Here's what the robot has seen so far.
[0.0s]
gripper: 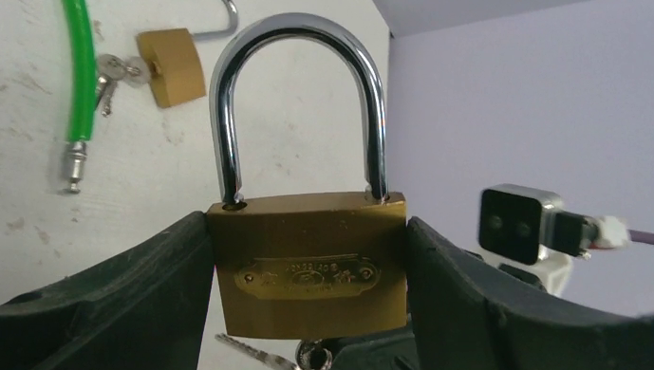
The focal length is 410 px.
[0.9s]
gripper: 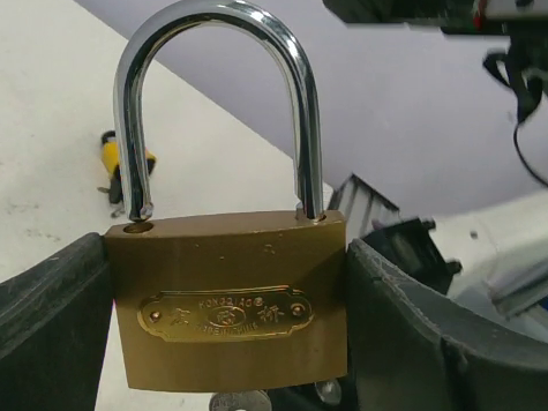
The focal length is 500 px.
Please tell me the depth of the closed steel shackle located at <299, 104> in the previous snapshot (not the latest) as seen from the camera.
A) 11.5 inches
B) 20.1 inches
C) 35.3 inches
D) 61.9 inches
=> B) 20.1 inches
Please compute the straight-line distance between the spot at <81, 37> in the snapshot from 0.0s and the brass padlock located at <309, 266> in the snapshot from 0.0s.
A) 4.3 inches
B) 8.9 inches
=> B) 8.9 inches
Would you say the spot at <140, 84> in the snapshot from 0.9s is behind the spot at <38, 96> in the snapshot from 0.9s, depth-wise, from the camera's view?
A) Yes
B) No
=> B) No
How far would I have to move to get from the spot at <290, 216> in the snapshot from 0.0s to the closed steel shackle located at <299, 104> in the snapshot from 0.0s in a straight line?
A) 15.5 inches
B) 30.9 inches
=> A) 15.5 inches
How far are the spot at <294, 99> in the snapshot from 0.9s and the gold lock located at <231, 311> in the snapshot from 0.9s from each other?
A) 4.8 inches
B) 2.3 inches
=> B) 2.3 inches
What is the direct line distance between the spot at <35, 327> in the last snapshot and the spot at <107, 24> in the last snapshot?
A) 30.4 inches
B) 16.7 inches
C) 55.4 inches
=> A) 30.4 inches
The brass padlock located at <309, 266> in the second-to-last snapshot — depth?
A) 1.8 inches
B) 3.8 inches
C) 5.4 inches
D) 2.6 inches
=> C) 5.4 inches
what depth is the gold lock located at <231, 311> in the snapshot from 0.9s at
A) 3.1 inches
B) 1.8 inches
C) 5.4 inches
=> C) 5.4 inches
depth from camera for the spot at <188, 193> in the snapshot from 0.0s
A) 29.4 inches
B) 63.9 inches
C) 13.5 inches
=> C) 13.5 inches
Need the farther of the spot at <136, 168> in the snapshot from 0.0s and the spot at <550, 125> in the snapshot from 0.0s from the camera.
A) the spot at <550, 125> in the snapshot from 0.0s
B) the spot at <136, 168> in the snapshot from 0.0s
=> A) the spot at <550, 125> in the snapshot from 0.0s
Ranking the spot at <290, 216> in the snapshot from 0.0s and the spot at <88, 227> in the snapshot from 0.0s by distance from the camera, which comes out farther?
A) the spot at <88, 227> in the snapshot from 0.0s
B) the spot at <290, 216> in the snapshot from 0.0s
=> A) the spot at <88, 227> in the snapshot from 0.0s
